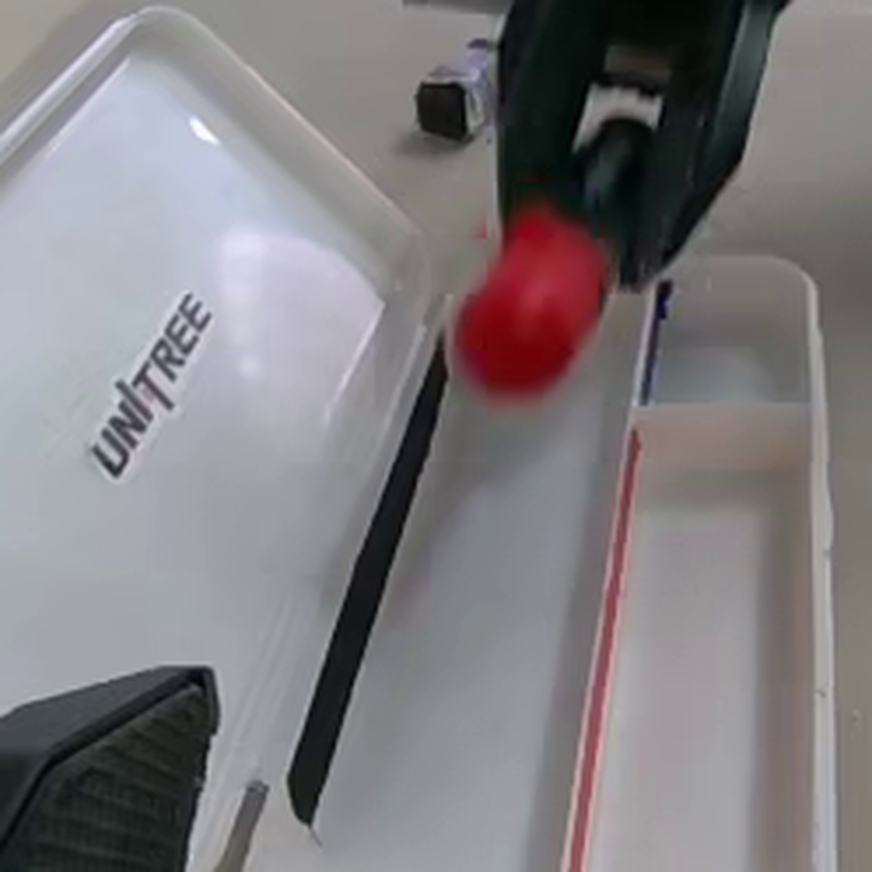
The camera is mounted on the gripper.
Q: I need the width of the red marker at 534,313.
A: 1.8cm.
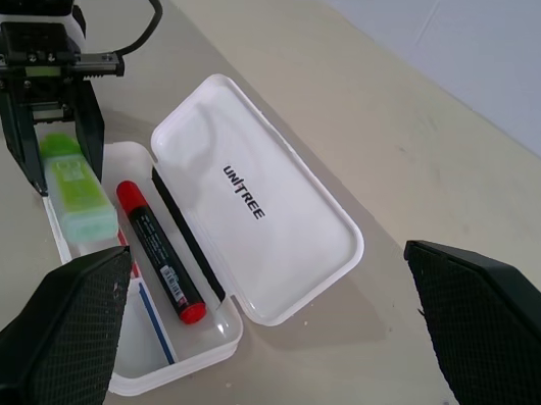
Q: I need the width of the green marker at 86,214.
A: 2.8cm.
